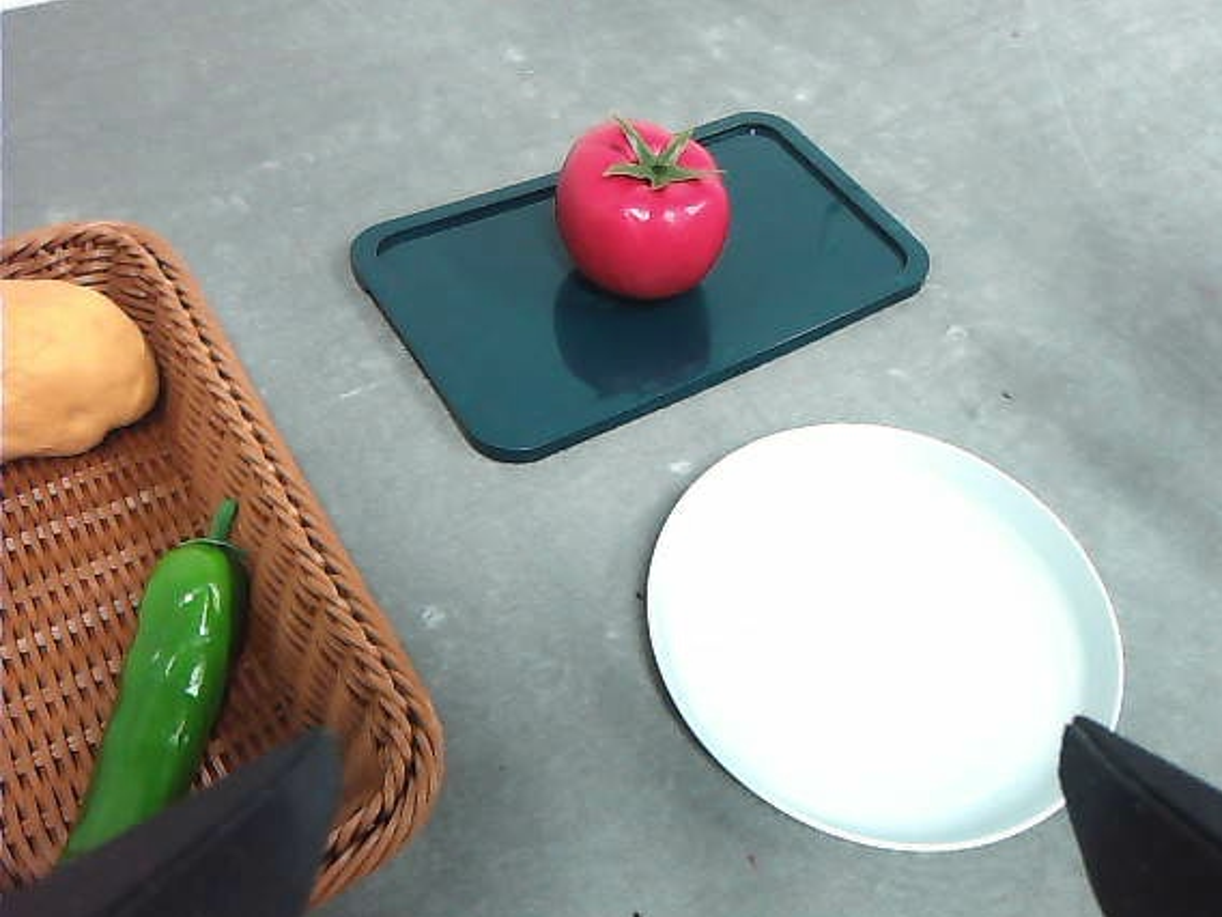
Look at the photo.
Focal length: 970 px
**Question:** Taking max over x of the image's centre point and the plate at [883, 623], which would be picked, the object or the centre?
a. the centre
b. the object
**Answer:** b

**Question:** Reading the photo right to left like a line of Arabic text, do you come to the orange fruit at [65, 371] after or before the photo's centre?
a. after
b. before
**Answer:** a

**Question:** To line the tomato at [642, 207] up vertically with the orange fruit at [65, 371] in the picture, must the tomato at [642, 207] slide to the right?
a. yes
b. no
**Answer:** b

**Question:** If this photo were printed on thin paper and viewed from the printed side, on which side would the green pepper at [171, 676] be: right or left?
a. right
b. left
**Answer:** b

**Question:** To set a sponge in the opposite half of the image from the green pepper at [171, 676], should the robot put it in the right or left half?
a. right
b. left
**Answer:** a

